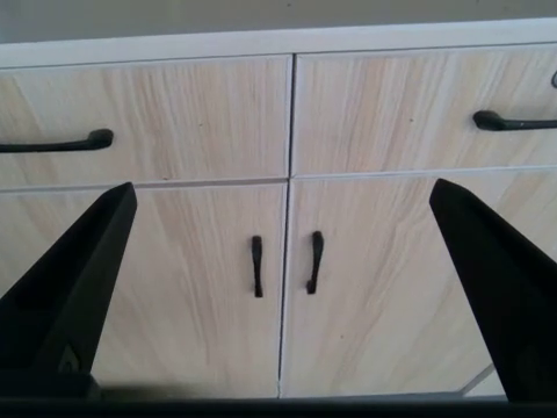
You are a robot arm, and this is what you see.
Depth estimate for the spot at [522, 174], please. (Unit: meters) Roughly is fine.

About 0.49 meters

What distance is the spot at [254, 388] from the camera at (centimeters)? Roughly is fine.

About 91 centimeters

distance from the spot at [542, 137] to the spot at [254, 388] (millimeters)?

About 780 millimeters

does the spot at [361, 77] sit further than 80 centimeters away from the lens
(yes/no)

No

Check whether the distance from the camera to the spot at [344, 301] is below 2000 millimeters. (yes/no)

Yes

